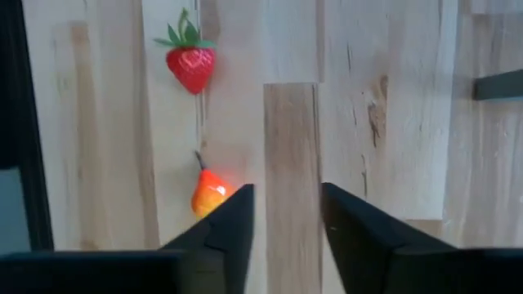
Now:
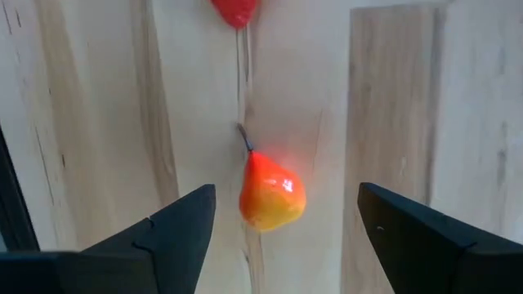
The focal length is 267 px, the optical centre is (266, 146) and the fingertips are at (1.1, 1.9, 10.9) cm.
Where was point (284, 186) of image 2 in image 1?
[219, 189]
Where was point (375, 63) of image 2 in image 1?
[280, 116]
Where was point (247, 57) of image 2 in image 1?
[202, 111]
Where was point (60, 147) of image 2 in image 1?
[79, 167]
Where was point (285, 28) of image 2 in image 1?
[225, 94]
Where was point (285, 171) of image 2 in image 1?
[223, 182]
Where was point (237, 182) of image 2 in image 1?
[192, 188]
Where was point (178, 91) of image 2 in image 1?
[159, 130]
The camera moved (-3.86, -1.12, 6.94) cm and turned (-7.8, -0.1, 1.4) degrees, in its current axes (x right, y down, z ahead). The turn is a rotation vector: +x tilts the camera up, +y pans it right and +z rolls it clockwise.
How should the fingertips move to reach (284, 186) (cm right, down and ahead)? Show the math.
Match in image 1: (219, 189)
Lens distortion: small
Without the rotation = (219, 189) rotated by (7.8, 0.1, -1.4) degrees = (221, 153)
Shift in x = 221 - 284 = -63 px
Pixels from centre = 221 - 266 = -45 px
Depth = (focal length · move right - pixels from centre · move ahead) / shift = (267 · (-3.86) - (-45) · 6.94) / (-63) = (-1030.62 - (-312.3)) / (-63) = -718.32 / (-63) = 11.4 cm
Right of the camera = (x - centre x) · depth / focal length = (284 - 266) · 11.4 / 267 = 0.8 cm
Down from the camera = (y - centre y) · depth / focal length = (186 - 146) · 11.4 / 267 = 1.7 cm
Offset = (right, down, depth) - fingertips = (0.8, 1.7, 11.4) - (1.1, 1.9, 10.9) = (-0.3, -0.2, 0.5) cm
Is that point where the fingertips would close? maybe
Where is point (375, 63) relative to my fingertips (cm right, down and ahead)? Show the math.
Match in image 1: (280, 116)
Lens distortion: small
Without the rotation = (280, 116) rotated by (7.8, 0.1, -1.4) degrees = (280, 78)
Shift in x = 280 - 375 = -95 px
Pixels from centre = 280 - 266 = 14 px
Depth = (focal length · move right - pixels from centre · move ahead) / shift = (267 · (-3.86) - 14 · 6.94) / (-95) = (-1030.62 - 97.16) / (-95) = -1127.78 / (-95) = 11.9 cm
Right of the camera = (x - centre x) · depth / focal length = (375 - 266) · 11.9 / 267 = 4.9 cm
Down from the camera = (y - centre y) · depth / focal length = (63 - 146) · 11.9 / 267 = -3.7 cm
Offset = (right, down, depth) - fingertips = (4.9, -3.7, 11.9) - (1.1, 1.9, 10.9) = (3.8, -5.6, 1.0) cm
Is that point where the fingertips would close? no
